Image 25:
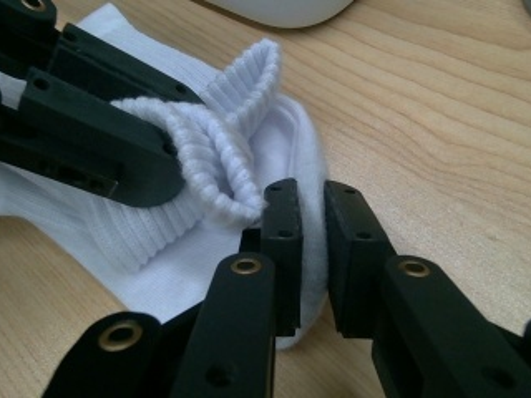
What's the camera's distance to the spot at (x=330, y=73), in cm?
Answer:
14.7 centimetres
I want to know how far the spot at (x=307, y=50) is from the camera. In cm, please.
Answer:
15.5 centimetres
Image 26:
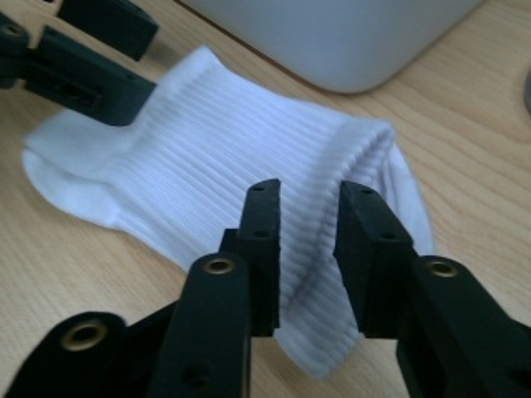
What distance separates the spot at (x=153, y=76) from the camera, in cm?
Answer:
20.1 centimetres
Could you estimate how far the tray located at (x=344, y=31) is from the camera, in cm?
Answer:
15.3 centimetres
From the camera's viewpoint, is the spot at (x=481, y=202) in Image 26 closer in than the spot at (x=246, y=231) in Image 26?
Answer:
No
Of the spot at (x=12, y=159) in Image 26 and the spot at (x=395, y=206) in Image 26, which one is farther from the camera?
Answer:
The spot at (x=12, y=159) in Image 26
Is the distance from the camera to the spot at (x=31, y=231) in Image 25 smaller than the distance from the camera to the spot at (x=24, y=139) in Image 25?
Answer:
No
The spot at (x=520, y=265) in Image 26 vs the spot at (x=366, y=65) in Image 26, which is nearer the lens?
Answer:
The spot at (x=520, y=265) in Image 26
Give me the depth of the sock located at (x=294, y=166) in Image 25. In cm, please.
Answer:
11.2 centimetres
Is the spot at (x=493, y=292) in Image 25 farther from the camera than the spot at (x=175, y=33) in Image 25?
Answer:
No
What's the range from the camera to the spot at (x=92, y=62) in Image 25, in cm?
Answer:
9.2 centimetres
